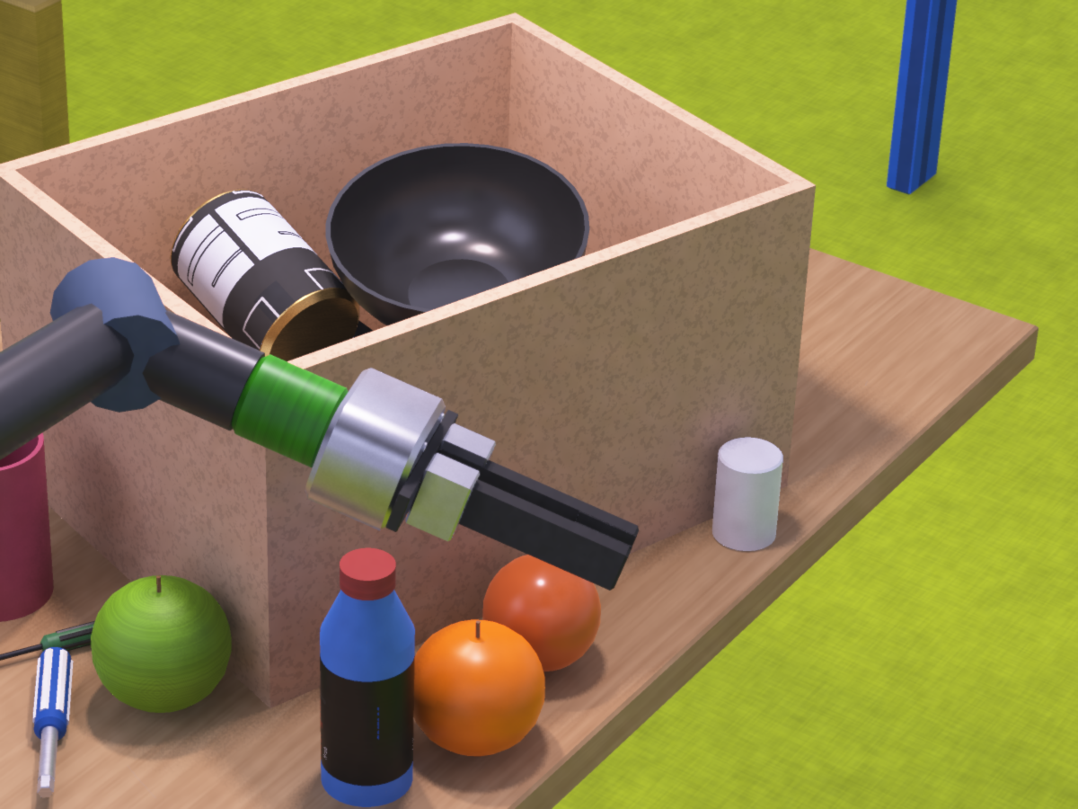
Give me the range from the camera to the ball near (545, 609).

It's about 1.67 m away.

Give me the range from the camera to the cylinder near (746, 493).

It's about 1.80 m away.

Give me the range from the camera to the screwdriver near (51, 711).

It's about 1.64 m away.

